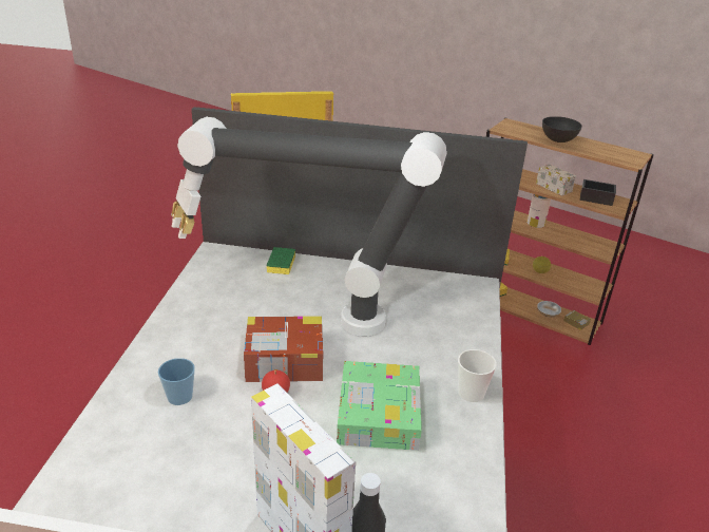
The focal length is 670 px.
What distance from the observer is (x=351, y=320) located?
1.692 m

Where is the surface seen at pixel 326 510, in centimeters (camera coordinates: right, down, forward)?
(-4.1, 35.8, 98.8)

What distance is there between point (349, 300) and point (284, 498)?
2.561 ft

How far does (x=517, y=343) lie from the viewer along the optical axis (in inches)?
110.28

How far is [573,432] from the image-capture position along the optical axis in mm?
2389

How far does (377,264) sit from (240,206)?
1.923 ft

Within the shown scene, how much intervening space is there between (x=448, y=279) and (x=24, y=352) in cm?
172.8

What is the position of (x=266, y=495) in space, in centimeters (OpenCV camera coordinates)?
(-15.3, 39.8, 117.0)

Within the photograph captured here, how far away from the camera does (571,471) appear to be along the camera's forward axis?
7.345 feet

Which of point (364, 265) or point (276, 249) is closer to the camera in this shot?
point (364, 265)

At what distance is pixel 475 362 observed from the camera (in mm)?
1533

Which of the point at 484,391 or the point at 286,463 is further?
the point at 484,391

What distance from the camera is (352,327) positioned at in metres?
1.684

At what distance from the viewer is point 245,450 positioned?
1.369 m

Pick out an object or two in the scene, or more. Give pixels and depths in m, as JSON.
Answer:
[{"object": "cup", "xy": [474, 382], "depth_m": 1.469}, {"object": "box", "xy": [380, 405], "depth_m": 1.407}, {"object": "sponge", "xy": [281, 261], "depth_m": 1.925}]

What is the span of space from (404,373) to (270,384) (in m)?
0.296

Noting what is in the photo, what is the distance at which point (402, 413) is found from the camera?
1.391 m

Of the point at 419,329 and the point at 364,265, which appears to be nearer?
the point at 364,265
